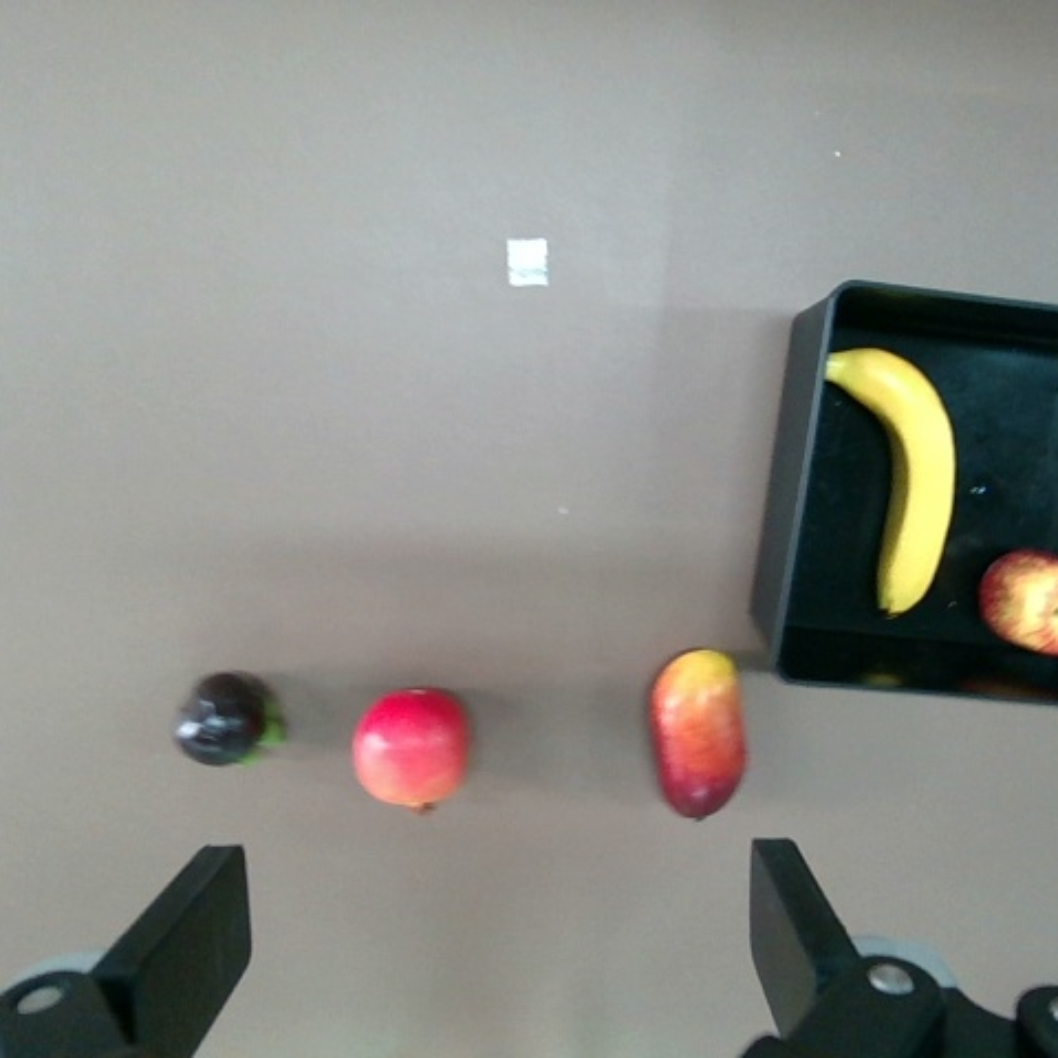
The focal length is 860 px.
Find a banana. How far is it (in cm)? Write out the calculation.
Position in the image: (882, 380)
Edges: (876, 350), (931, 583)
Apparent size = sqrt((931 - 876)^2 + (583 - 350)^2) = 239 px
Actual size: about 16.3 cm
Distance from the camera = focal length * actual size / apparent size = 860 * 16.3 / 239 = 58.7 cm
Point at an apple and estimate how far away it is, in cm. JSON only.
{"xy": [1043, 600], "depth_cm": 55.4}
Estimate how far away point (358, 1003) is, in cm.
66.5
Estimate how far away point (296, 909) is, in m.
0.65
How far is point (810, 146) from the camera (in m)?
0.56
